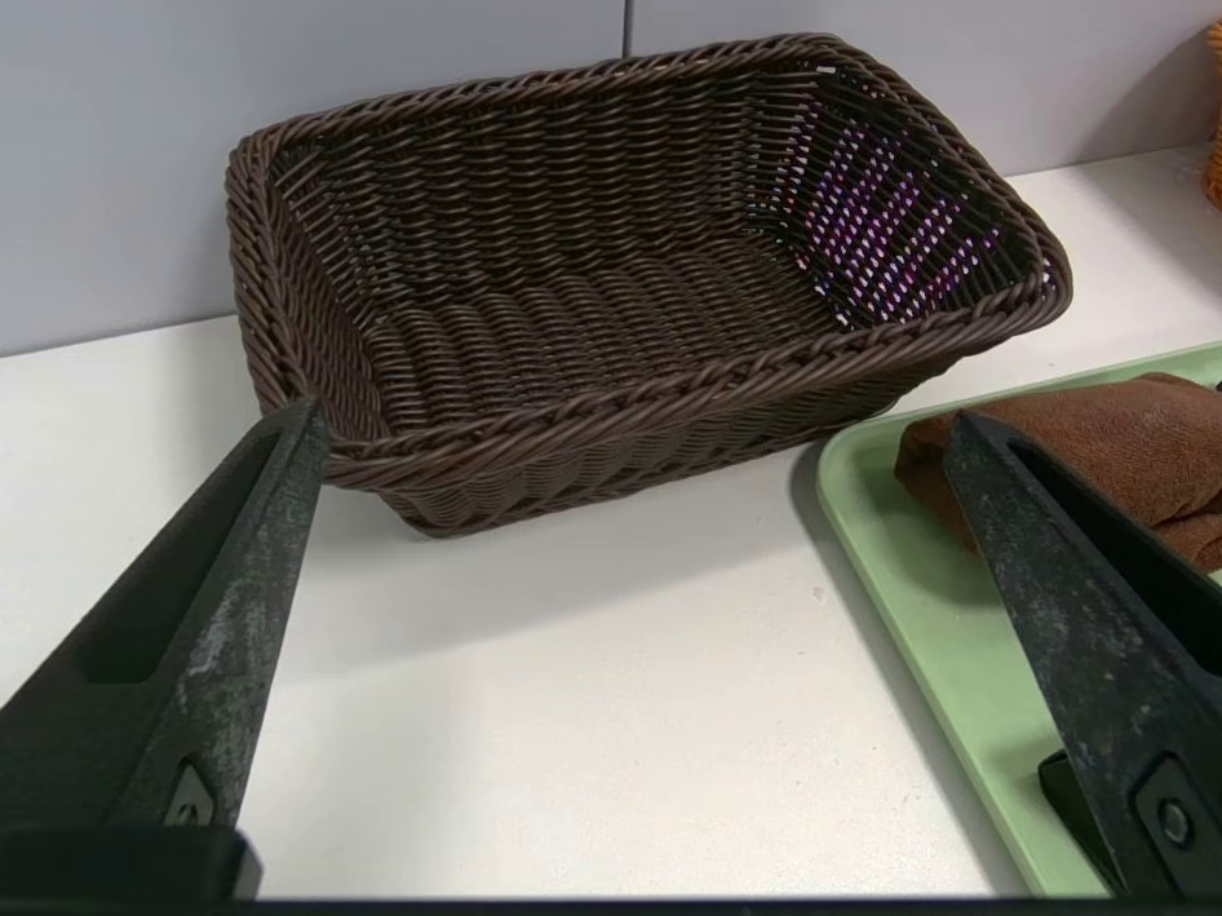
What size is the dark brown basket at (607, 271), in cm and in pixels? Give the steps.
Physical span: about 29.6 cm
Opposite edges: (248, 356), (999, 179)
Span in the image = sqrt((999 - 248)^2 + (356 - 179)^2) = 772 px
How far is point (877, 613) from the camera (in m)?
0.33
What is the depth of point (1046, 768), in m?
0.28
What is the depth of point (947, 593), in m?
0.33
